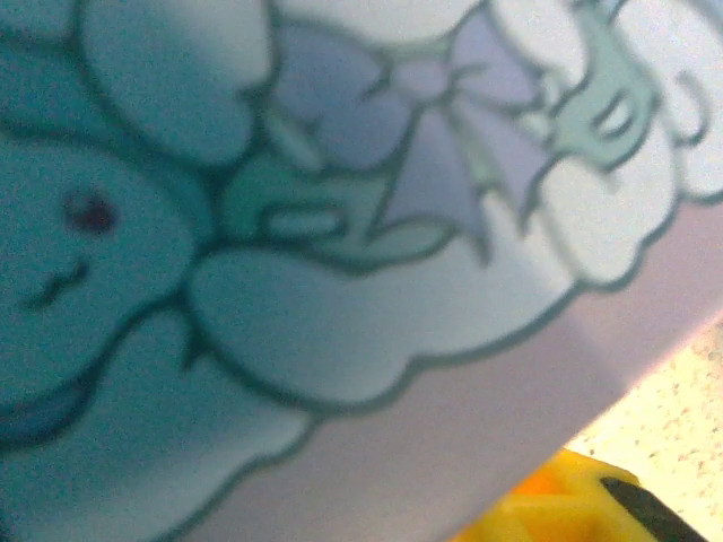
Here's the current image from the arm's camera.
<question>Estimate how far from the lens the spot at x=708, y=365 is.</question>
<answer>0.17 metres</answer>
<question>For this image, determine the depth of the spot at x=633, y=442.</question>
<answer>0.15 metres</answer>
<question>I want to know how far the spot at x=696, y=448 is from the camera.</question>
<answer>0.16 metres</answer>
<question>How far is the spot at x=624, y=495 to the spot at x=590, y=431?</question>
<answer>0.09 metres</answer>
